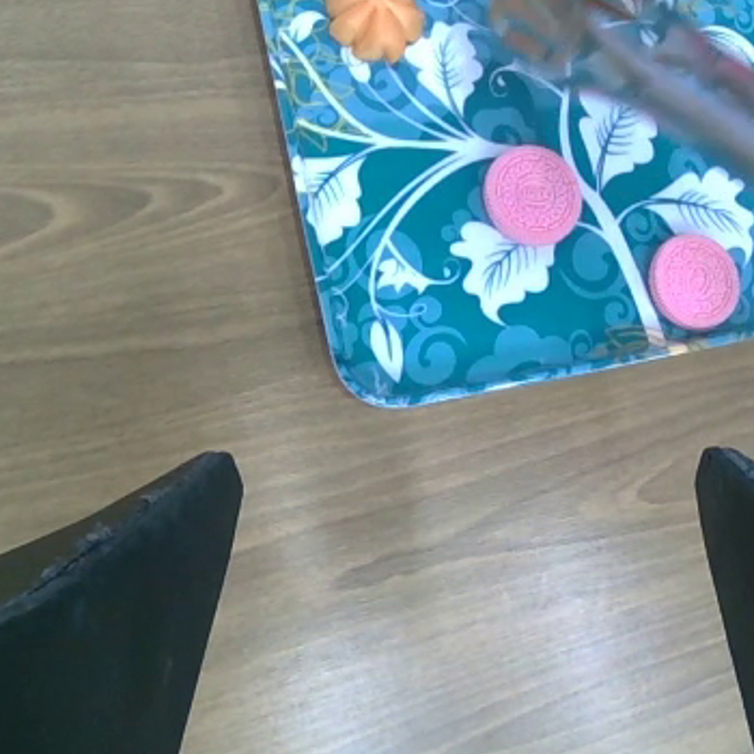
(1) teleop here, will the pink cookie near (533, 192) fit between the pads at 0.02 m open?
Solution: no
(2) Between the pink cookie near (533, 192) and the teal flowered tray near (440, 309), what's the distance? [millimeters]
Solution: 67
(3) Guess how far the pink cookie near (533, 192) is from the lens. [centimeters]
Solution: 36.4
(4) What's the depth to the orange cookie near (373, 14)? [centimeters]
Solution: 35.7
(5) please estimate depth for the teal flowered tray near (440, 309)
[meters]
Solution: 0.348
